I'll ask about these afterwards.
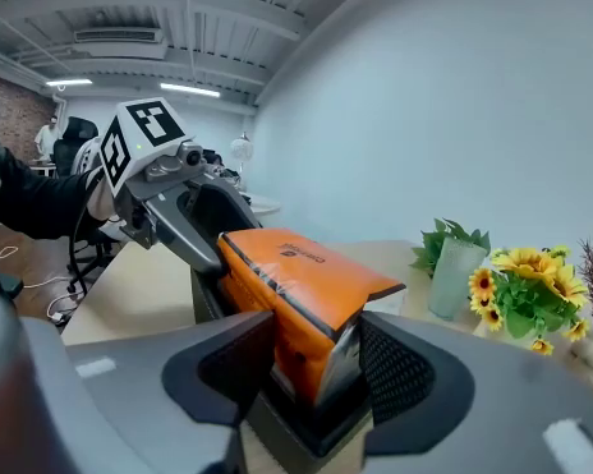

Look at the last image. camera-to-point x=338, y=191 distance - 1.40 m
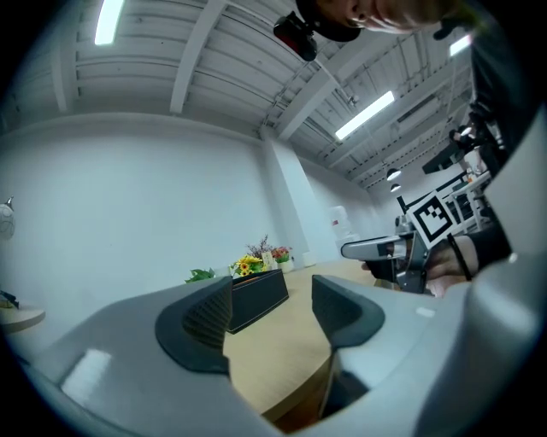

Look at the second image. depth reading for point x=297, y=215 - 1.41 m
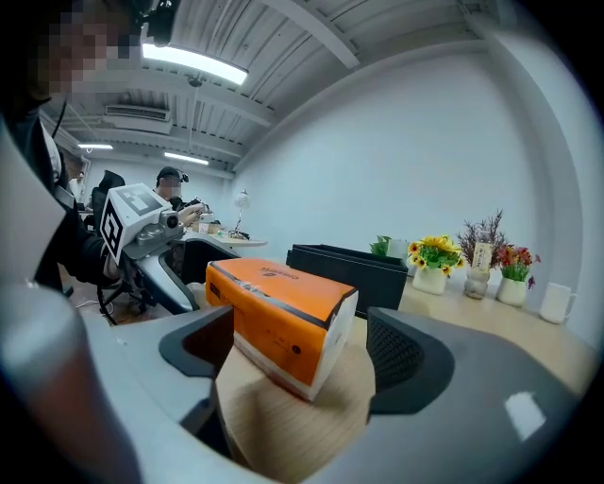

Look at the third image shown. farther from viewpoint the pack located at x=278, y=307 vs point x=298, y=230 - point x=298, y=230
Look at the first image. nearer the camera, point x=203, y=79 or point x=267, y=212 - point x=267, y=212
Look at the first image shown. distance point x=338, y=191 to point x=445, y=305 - 1.22 m
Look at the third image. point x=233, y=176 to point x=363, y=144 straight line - 4.61 m
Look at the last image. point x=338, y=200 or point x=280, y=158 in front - point x=338, y=200
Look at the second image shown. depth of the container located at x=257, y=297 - 0.27 m
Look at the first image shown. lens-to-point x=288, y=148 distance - 2.27 m
